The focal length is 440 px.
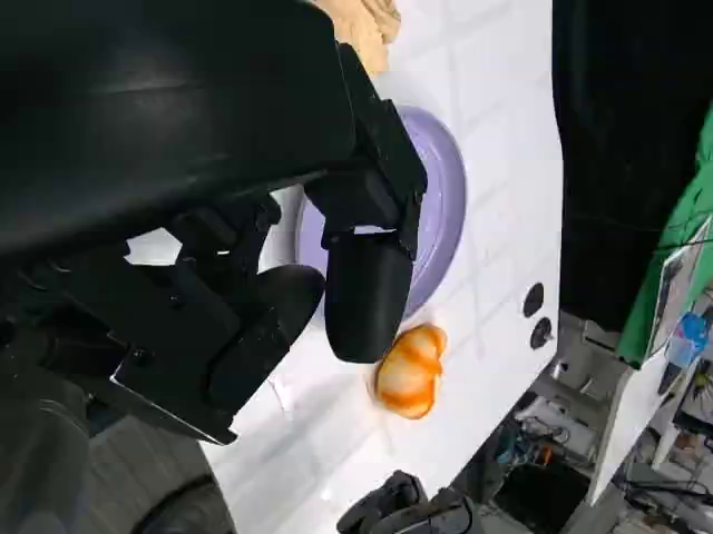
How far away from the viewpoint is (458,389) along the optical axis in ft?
1.94

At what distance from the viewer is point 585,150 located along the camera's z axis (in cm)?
79.2

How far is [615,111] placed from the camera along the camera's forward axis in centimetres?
72.7

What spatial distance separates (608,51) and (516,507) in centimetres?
260.9

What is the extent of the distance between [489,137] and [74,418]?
20.42 inches

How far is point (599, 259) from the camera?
0.90 metres

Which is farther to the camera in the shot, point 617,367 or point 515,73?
point 617,367

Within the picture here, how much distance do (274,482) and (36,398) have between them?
0.25 meters

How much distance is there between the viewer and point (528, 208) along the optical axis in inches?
22.54

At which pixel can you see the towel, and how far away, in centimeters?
(362,17), 25.3 centimeters

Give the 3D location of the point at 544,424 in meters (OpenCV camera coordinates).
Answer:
(1.054, 0.909, 2.532)

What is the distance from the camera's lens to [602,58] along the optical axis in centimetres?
69.2

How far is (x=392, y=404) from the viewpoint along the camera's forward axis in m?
0.43

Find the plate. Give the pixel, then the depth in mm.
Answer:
[446, 213], 433 mm

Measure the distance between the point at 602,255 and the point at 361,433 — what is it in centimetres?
67.4

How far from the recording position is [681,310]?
1003 millimetres

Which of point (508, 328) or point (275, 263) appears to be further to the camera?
point (508, 328)

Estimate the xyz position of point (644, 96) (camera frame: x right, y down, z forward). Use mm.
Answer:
(448, -276, 689)

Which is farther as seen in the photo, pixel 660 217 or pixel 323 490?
pixel 660 217
